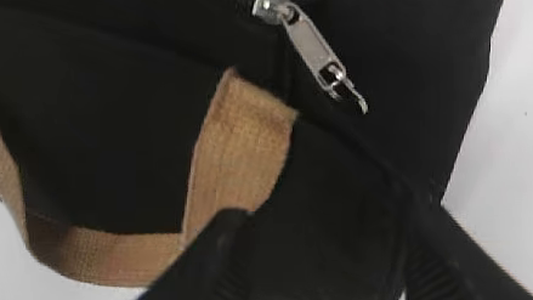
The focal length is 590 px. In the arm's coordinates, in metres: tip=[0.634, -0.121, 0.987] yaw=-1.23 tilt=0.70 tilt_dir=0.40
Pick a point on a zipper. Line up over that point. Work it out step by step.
Zipper: at (274, 7)
Spot straight below the gripper: (341, 282)
Gap right in the picture ~ -0.013 m
Gap up in the picture ~ 0.061 m
Picture right, in the arm's axes = (cos(yaw), sin(yaw)) = (cos(-1.23), sin(-1.23)) = (0.334, -0.942)
Picture up, in the arm's axes = (-sin(yaw), cos(yaw)) = (0.942, 0.334)
Move = gap right * picture right + gap up * picture up = -0.013 * (0.334, -0.942) + 0.061 * (0.942, 0.334) = (0.053, 0.033) m
Goal = tip + move = (0.634, -0.121) + (0.053, 0.033) = (0.687, -0.088) m
Distance to move = sqrt(0.053**2 + 0.033**2) = 0.062 m
Lined up before the move (within 0.02 m)? 0.062 >= 0.02, so no
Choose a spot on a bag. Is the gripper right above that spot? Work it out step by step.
Bag: at (233, 92)
Spot straight below the gripper: (341, 282)
Gap right in the picture ~ -0.025 m
Gap up in the picture ~ 0.042 m
Picture right, in the arm's axes = (cos(yaw), sin(yaw)) = (cos(-1.23), sin(-1.23)) = (0.334, -0.942)
Picture up, in the arm's axes = (-sin(yaw), cos(yaw)) = (0.942, 0.334)
Move = gap right * picture right + gap up * picture up = -0.025 * (0.334, -0.942) + 0.042 * (0.942, 0.334) = (0.031, 0.038) m
Goal = tip + move = (0.634, -0.121) + (0.031, 0.038) = (0.665, -0.083) m
Distance to move = sqrt(0.031**2 + 0.038**2) = 0.049 m
Lined up (within 0.02 m)? 0.049 >= 0.02, so no
